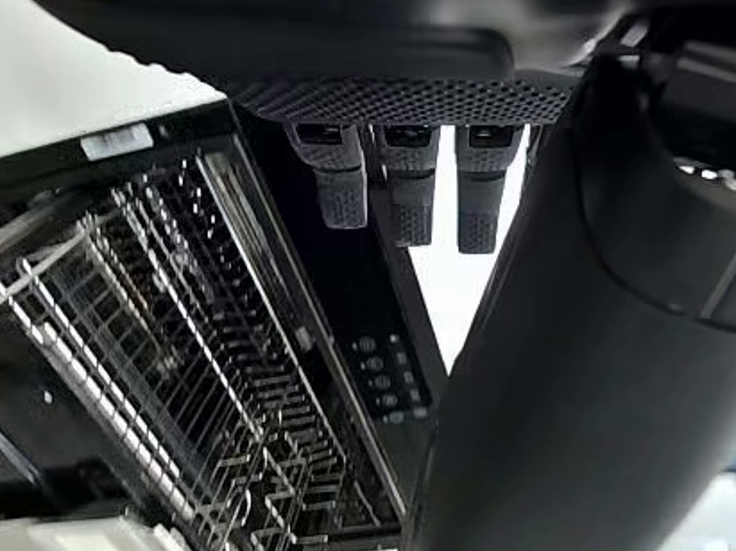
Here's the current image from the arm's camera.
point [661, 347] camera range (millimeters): 61
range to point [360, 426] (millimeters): 616
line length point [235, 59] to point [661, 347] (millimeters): 58
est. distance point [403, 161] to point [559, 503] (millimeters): 94
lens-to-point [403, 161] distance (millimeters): 146
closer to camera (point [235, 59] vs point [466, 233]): point [235, 59]
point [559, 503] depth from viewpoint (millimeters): 83
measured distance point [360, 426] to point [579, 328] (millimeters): 574
